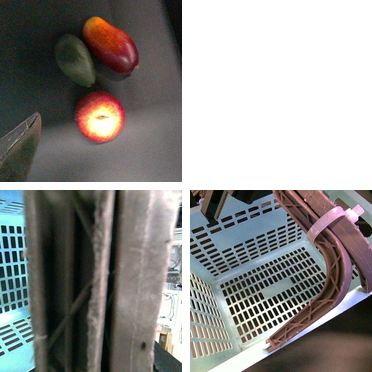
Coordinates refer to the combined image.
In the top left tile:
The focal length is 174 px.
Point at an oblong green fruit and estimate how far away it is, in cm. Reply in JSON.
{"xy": [74, 60], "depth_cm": 29.4}
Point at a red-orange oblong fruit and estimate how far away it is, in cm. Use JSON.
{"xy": [111, 44], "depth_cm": 30.0}
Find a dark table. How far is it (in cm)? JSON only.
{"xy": [11, 40], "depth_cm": 33.6}
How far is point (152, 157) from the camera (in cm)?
29.8
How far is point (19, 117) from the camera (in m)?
0.30
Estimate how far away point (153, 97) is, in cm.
32.3
